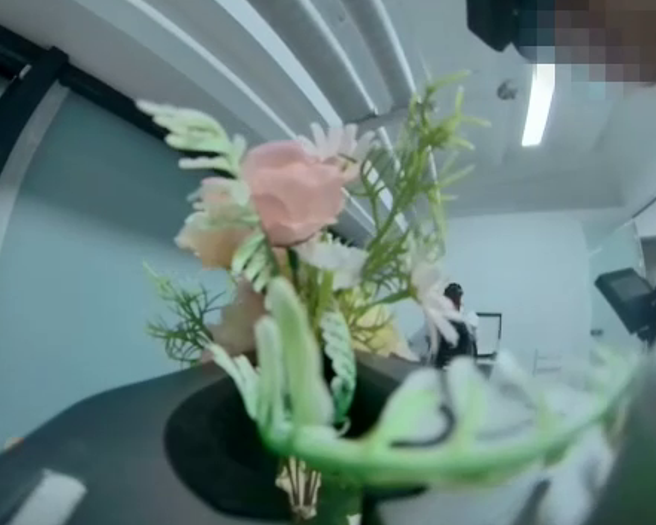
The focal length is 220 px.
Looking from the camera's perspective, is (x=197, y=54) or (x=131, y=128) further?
(x=131, y=128)

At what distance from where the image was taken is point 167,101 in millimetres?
566

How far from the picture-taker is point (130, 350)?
65.2 centimetres

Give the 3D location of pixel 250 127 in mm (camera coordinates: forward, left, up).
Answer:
(725, 286, 513)

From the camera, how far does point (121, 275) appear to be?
62.9 cm

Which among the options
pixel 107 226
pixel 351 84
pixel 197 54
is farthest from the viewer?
pixel 351 84

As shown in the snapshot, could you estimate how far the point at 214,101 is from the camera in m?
0.590

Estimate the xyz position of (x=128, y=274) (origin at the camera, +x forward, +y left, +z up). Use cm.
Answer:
(65.4, 74.0, -6.1)

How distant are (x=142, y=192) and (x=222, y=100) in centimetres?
47.8

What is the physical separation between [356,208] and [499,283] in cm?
228.1

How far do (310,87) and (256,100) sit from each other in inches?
9.31

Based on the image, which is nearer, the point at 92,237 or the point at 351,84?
the point at 92,237

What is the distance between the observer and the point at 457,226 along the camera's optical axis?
309.0 centimetres

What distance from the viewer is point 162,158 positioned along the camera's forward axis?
732mm

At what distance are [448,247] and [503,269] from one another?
80.0 centimetres

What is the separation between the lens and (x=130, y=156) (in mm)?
613

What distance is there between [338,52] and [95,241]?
3.582 feet

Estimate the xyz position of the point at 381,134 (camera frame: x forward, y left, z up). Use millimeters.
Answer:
(993, -275, 620)

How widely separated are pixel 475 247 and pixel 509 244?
0.459m

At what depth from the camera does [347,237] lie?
1952mm

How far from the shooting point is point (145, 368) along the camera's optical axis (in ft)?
2.294

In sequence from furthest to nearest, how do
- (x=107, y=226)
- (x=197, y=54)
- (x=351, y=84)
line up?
(x=351, y=84) → (x=107, y=226) → (x=197, y=54)
